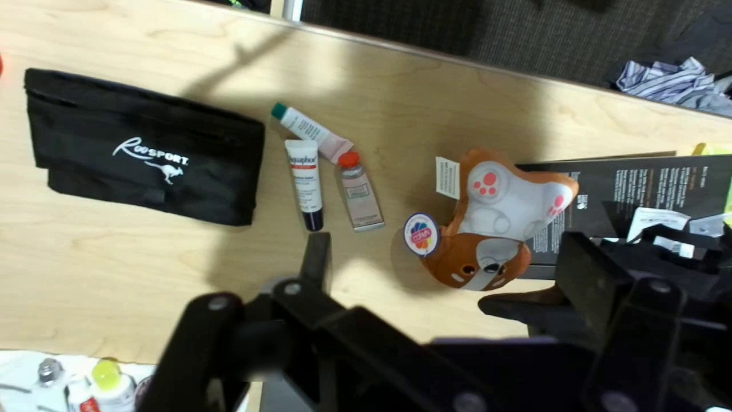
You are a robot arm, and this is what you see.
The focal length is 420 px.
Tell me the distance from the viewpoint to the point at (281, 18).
30.3 cm or so.
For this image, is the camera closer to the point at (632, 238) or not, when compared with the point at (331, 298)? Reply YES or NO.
NO
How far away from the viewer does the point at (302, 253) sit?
Close to 40.5 cm.
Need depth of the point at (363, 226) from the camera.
It's roughly 38.8 cm from the lens.
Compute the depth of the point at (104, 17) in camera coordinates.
The camera is 29.6 cm from the point at (104, 17).
